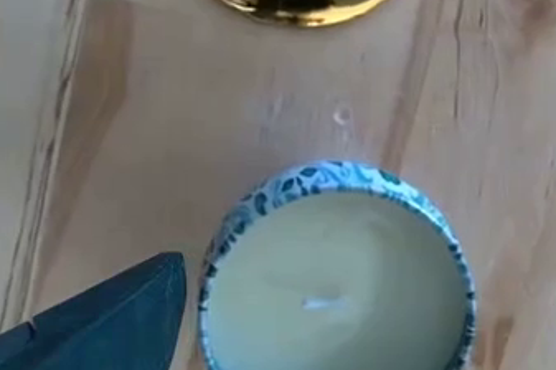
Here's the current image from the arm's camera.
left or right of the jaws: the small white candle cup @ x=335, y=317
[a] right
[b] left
[b]
